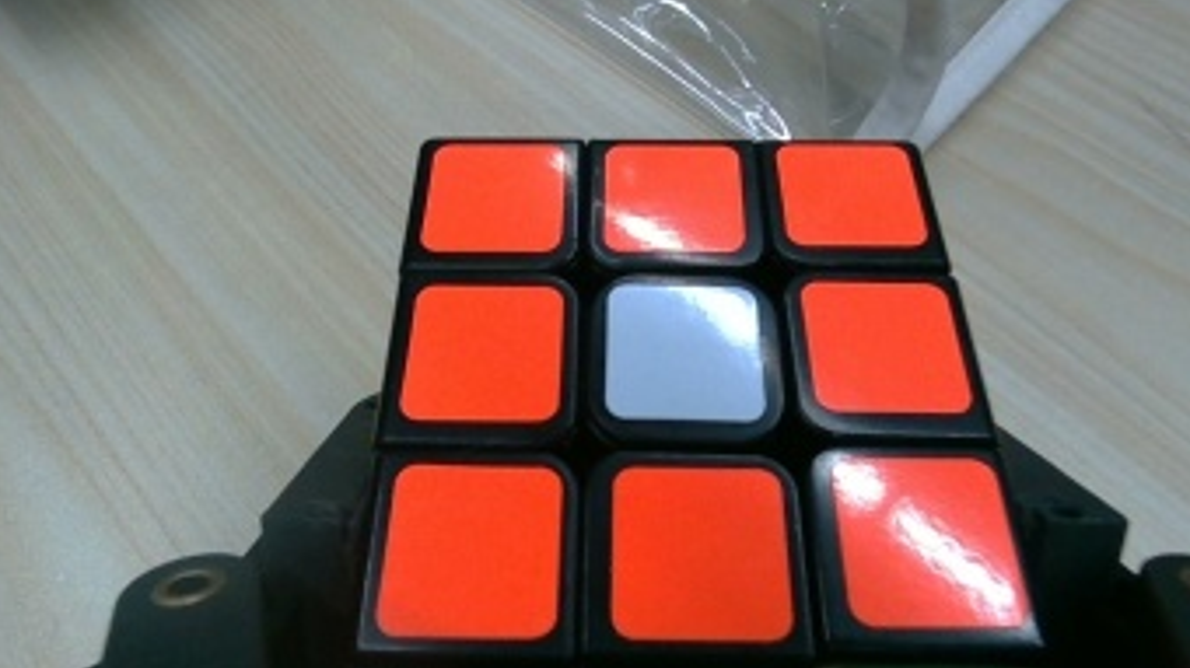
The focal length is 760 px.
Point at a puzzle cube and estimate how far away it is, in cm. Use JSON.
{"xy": [687, 393], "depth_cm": 6.8}
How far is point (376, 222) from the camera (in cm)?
15.6
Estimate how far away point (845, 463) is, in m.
0.064
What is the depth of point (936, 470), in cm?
6.3
